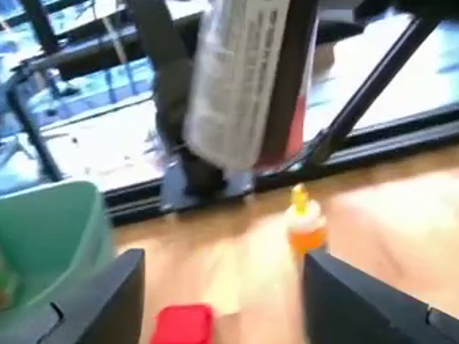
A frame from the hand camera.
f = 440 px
- In the wrist cam view, is the red-lidded jar @ (x=182, y=341) up or down from where the gripper points, and by how much (cm)?
= 15.8 down
- What is the forward (approach-axis) distance from the jaw tips to the orange-tipped bottle @ (x=306, y=221) (cm)? Digits only.
= 24.7
- How far must the jaws travel forward to reach the level of the red-lidded jar @ (x=182, y=341) (cm)? Digits only.
= 16.9
- Which direction, left or right, aligns the end effector with the orange-tipped bottle @ (x=306, y=221)?
= right
- The red-lidded jar @ (x=182, y=341), left of the hand or right of it?
= left
